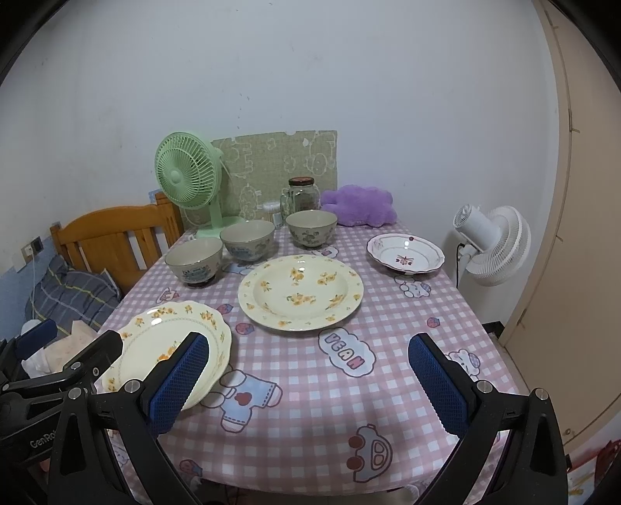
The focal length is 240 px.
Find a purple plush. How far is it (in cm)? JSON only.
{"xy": [356, 206], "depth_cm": 65.9}
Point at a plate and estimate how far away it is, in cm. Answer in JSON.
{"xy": [300, 291], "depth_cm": 42.1}
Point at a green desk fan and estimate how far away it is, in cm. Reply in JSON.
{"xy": [188, 165], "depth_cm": 47.4}
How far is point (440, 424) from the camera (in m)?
0.197
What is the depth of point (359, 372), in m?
0.279
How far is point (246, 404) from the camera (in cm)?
24.3
